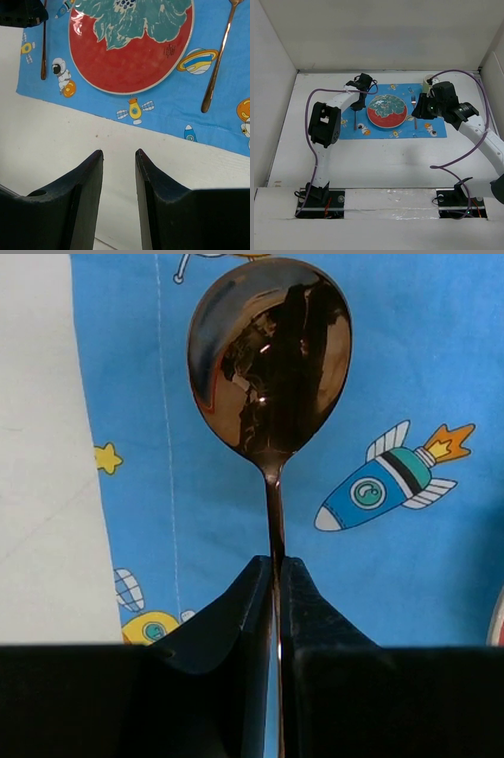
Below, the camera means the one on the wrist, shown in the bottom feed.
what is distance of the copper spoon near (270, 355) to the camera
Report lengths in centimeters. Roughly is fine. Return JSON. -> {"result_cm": 12}
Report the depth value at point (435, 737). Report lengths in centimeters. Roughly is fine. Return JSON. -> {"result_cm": 3}
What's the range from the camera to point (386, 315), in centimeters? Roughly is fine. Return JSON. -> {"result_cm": 13}
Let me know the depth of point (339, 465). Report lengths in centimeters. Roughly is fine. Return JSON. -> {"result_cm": 15}
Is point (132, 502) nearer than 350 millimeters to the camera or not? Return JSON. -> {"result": true}
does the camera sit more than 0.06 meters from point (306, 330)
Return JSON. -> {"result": true}
